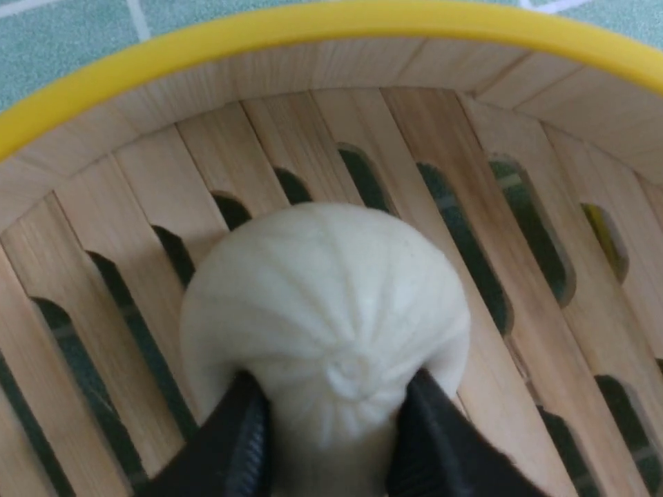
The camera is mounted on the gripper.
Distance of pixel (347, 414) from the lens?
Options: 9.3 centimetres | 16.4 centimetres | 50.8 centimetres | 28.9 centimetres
9.3 centimetres
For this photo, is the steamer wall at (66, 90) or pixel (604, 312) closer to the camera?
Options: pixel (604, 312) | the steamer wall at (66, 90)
the steamer wall at (66, 90)
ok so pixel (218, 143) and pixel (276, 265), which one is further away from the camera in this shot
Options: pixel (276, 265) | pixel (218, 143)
pixel (218, 143)
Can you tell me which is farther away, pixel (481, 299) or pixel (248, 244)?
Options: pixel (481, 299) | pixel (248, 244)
pixel (481, 299)
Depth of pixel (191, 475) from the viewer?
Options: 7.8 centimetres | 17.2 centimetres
7.8 centimetres
